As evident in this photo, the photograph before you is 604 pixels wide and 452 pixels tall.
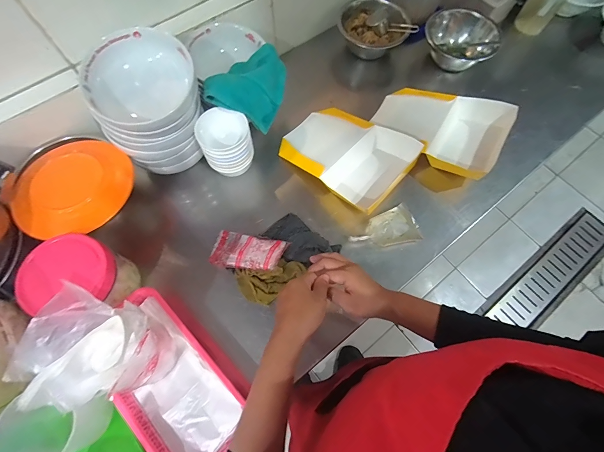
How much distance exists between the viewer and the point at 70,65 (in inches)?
20.69

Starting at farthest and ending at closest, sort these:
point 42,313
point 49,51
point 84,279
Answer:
point 49,51
point 84,279
point 42,313

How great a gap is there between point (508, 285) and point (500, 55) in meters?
0.984

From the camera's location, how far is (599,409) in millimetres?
170

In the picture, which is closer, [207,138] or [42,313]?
[42,313]

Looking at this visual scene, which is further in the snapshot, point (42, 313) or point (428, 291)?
point (428, 291)

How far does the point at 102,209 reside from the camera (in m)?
0.517

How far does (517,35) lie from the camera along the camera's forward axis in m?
0.769

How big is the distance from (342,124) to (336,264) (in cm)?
33.5

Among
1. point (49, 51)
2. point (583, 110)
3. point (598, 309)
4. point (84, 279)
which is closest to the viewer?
point (84, 279)

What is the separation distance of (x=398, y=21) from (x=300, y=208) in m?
0.507

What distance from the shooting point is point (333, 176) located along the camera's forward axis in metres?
0.614

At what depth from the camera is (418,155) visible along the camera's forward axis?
59.6cm

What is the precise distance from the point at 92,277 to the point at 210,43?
45.6cm

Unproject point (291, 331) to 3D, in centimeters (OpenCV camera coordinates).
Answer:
(-1.2, 12.8, 36.8)

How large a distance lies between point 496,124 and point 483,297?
0.934m

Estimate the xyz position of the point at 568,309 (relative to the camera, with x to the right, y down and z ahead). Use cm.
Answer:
(110.6, 34.8, 126.4)

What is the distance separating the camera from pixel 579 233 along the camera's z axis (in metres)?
1.370

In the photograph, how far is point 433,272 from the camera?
1384 millimetres

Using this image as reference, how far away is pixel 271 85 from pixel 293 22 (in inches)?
12.83

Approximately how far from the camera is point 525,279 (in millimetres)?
1323

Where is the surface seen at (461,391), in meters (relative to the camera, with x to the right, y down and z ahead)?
(0.093, 0.097, 0.178)

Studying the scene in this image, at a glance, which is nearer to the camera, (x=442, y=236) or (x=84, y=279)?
(x=84, y=279)
